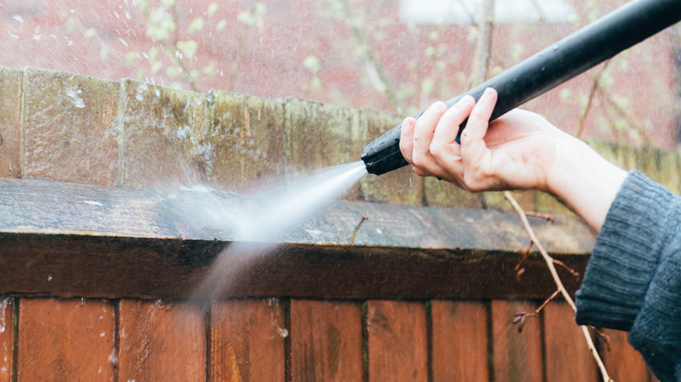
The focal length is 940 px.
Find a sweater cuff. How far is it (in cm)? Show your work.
Pixel: (624, 255)
Opposite edges: (600, 324), (650, 181)
Size in pixels = √((650 − 600)² + (324 − 181)²) = 151 px
True size ≈ 11.0 cm
Depth = focal length × true size ÷ size in pixels = 940 × 11.0 ÷ 151 = 68.5 cm
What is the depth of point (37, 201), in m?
0.680
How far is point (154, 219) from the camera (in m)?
0.710
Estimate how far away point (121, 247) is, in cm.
69.0
